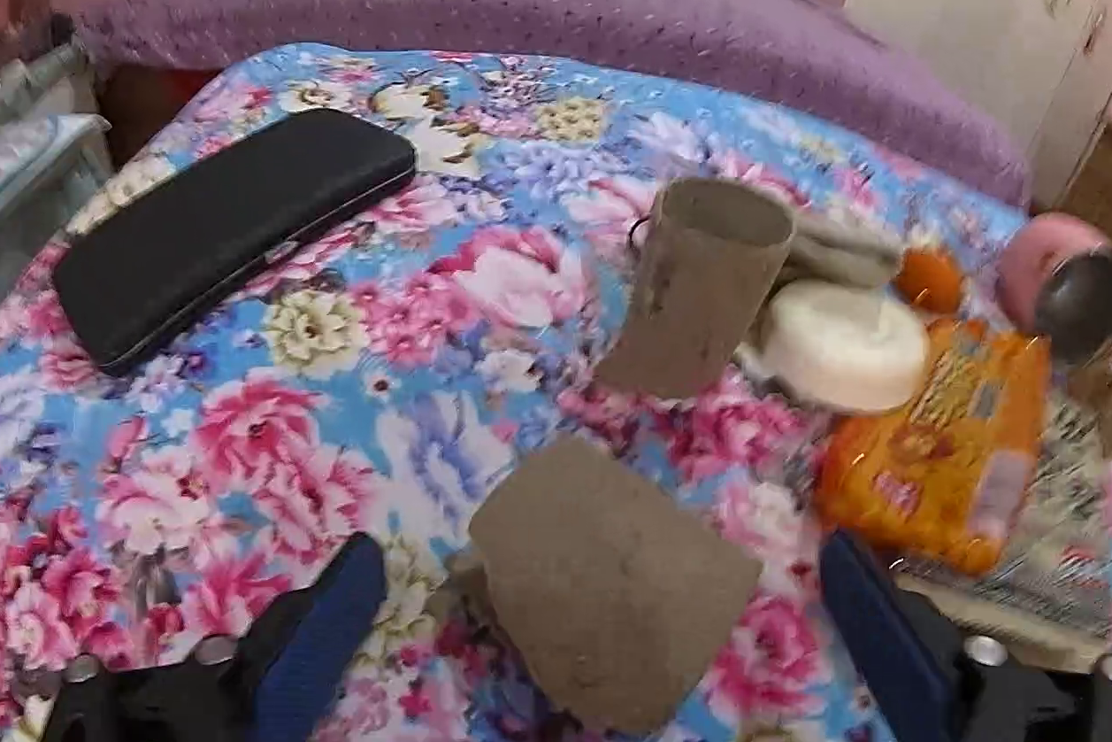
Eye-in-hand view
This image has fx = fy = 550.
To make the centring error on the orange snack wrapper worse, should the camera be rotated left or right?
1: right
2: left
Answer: 2
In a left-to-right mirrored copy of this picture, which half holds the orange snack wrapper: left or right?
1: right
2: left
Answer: 2
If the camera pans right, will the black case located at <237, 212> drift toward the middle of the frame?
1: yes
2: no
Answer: 2
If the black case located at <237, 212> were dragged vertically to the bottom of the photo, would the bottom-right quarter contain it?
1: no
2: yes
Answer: 1
